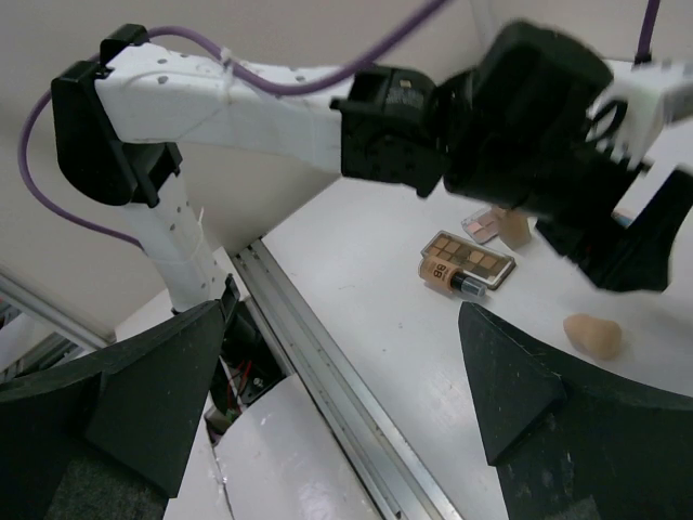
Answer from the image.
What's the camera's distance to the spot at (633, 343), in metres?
Approximately 0.433 metres.
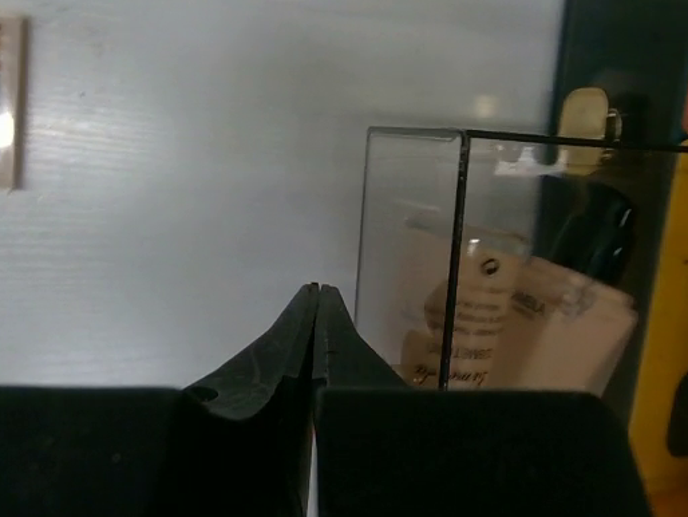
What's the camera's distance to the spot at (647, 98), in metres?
Approximately 0.217 metres.
